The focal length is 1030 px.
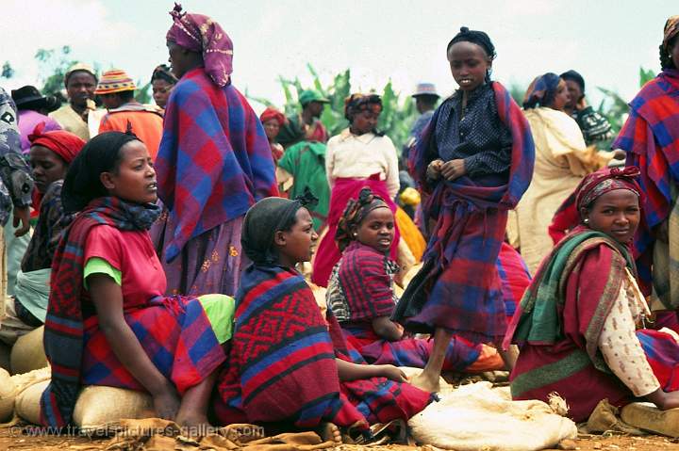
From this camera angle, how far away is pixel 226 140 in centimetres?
596

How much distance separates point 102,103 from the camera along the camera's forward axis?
9.49 metres

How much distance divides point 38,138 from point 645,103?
3.72 metres

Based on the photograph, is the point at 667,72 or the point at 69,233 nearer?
the point at 69,233

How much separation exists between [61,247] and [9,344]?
6.41 ft

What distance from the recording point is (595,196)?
203 inches

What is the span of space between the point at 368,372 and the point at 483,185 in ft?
6.25

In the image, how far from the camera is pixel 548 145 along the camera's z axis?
1028 cm

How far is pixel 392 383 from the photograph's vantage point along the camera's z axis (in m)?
4.59

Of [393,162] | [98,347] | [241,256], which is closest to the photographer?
[98,347]

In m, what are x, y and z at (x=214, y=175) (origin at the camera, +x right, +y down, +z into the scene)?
(-0.71, -0.28, 5.86)

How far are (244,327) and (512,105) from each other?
2.49 metres

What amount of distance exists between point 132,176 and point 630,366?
2.47 metres

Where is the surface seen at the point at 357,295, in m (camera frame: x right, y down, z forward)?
(0.11, 0.42, 6.28)

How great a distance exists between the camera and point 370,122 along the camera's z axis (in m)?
10.4

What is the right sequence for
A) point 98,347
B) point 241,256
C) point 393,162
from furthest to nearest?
1. point 393,162
2. point 241,256
3. point 98,347

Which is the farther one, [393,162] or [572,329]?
[393,162]

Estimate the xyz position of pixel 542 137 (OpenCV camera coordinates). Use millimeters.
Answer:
(2024, -873, 10305)

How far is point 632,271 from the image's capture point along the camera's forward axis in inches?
201

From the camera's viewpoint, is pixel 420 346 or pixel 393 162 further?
pixel 393 162

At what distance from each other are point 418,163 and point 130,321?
2.57 meters

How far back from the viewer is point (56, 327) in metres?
4.56

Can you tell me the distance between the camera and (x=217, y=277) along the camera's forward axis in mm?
5836
